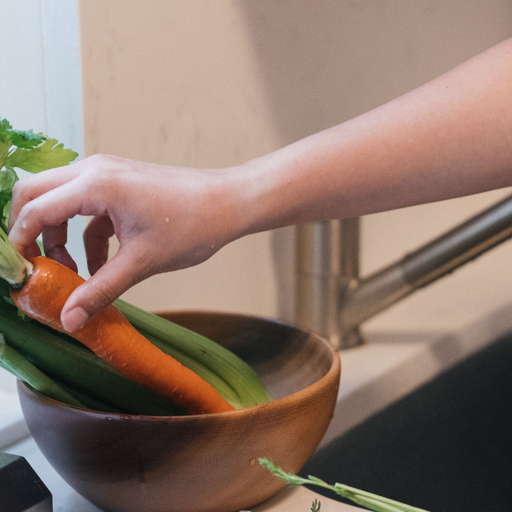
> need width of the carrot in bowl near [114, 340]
3.1 centimeters
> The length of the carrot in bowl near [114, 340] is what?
17.2 centimeters
